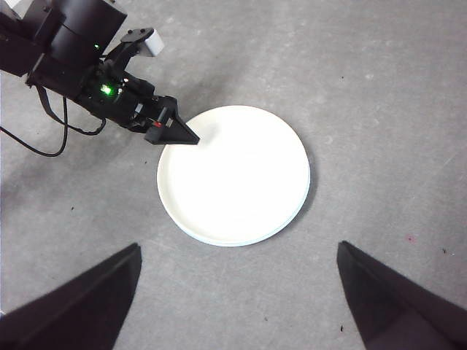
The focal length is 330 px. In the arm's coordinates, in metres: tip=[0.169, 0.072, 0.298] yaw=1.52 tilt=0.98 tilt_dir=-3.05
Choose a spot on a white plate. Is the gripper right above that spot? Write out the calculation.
White plate: at (234, 175)
Spot straight below the gripper: (290, 347)
Offset right in the picture ≈ -0.060 m
Offset up in the picture ≈ 0.213 m
Picture right, in the arm's axes = (cos(yaw), sin(yaw)) = (cos(1.52), sin(1.52)) = (0.051, 0.999)
Picture up, in the arm's axes = (-sin(yaw), cos(yaw)) = (-0.999, 0.051)
Move = offset right × picture right + offset up × picture up = -0.060 × (0.051, 0.999) + 0.213 × (-0.999, 0.051) = (-0.216, -0.049) m
Target = tip + move = (0.169, 0.072) + (-0.216, -0.049) = (-0.047, 0.023) m
Length of the move = √((-0.216)² + (-0.049)²) = 0.221 m
Lined up (within 0.02 m)? 0.221 ≥ 0.02, so no
